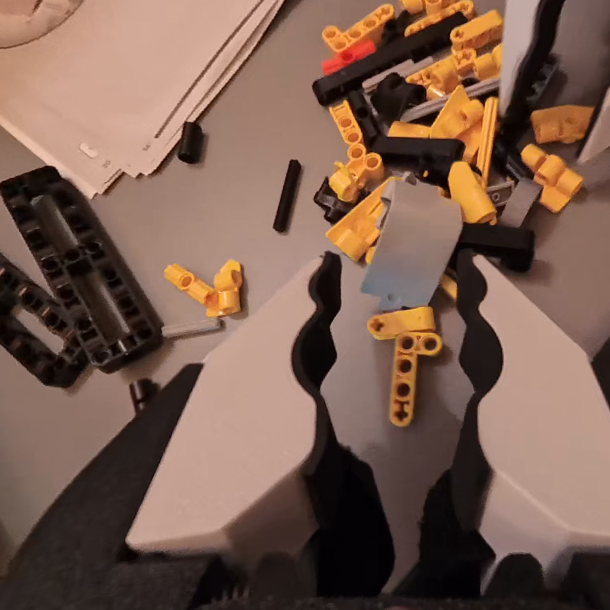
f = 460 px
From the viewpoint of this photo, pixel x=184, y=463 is 7.9 cm away.
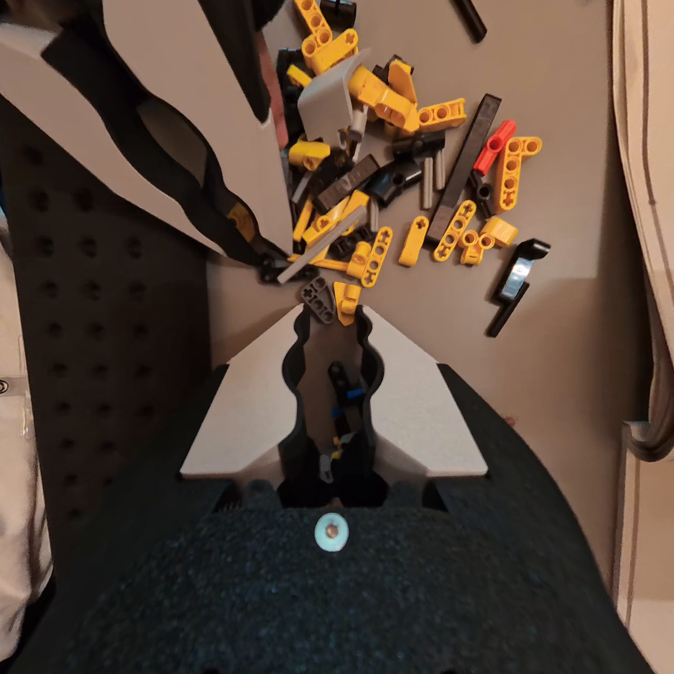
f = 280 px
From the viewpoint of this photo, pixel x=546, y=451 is 15.6 cm away.
